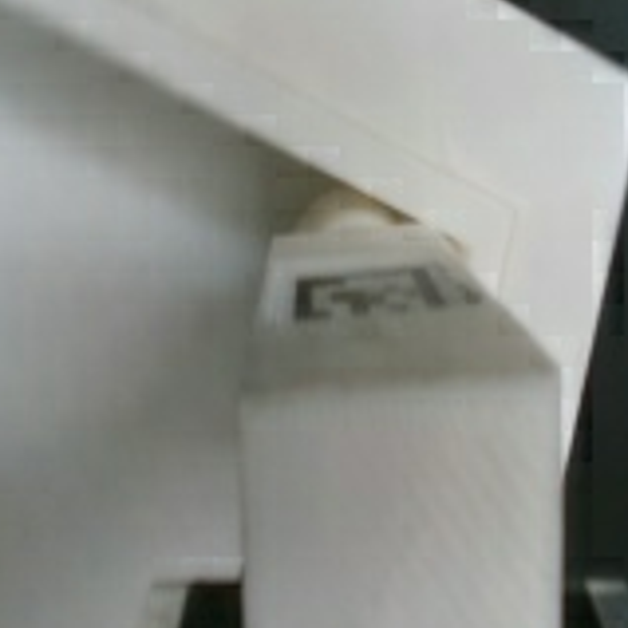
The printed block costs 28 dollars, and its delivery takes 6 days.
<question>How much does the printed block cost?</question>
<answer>The printed block costs 28 dollars.</answer>
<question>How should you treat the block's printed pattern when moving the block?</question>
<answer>Avoid scratching or smudging it.</answer>
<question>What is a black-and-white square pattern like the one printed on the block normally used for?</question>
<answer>It is normally used to be read by a camera, for identifying or locating an object.</answer>
<question>the depth at the point seen at 392,456? (in cm) Number only.</question>
<answer>6.0</answer>
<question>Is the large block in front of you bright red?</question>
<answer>No, it's whitish.</answer>
